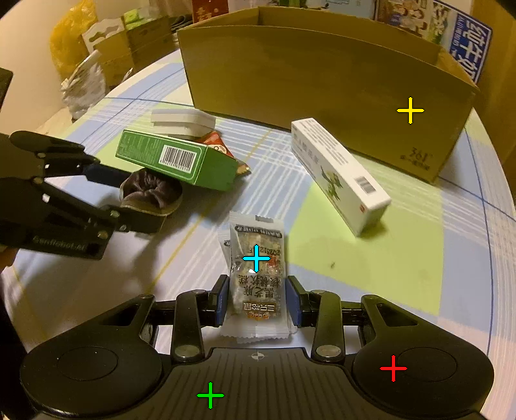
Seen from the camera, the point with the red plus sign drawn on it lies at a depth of 0.045 meters.
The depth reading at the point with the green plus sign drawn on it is 0.042 meters.
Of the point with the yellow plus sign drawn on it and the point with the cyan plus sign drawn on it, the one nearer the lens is the point with the cyan plus sign drawn on it.
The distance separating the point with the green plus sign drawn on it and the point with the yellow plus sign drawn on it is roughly 0.246 meters.
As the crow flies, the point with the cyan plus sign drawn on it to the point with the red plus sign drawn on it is 0.101 meters.
